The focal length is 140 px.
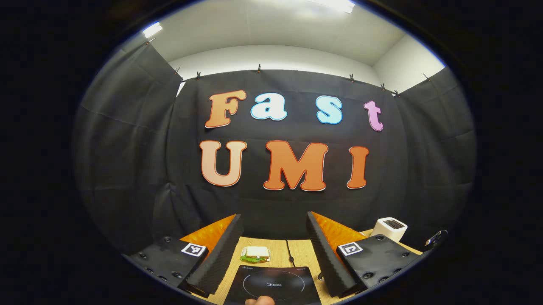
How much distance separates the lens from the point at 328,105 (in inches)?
32.99

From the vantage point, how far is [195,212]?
30.13 inches

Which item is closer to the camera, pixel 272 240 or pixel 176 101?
pixel 272 240

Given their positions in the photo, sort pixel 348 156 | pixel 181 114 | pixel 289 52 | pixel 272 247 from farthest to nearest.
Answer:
pixel 289 52 > pixel 181 114 > pixel 348 156 > pixel 272 247

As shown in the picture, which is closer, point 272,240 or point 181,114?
point 272,240

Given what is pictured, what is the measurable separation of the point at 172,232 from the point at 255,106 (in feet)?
3.687

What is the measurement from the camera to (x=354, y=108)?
31.80 inches

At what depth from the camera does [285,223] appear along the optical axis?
0.712 m

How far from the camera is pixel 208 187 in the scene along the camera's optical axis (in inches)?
30.13

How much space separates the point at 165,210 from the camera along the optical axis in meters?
0.576

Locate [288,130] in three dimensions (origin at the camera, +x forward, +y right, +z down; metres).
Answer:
(0.798, 0.107, -0.160)

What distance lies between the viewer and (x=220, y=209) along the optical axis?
2.450ft

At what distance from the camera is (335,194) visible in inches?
28.14

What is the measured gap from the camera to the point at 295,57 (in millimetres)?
1245

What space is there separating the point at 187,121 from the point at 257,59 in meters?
1.176

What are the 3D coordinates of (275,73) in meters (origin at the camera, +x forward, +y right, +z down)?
(0.942, 0.045, -0.751)

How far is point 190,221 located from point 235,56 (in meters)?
2.044

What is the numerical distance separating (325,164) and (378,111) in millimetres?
728

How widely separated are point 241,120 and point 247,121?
45 mm

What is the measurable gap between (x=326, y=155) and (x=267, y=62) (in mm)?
1379

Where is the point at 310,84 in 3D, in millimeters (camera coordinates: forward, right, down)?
(898, 313, -609)

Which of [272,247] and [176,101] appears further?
[176,101]

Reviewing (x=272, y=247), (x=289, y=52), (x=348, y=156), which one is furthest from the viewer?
(x=289, y=52)
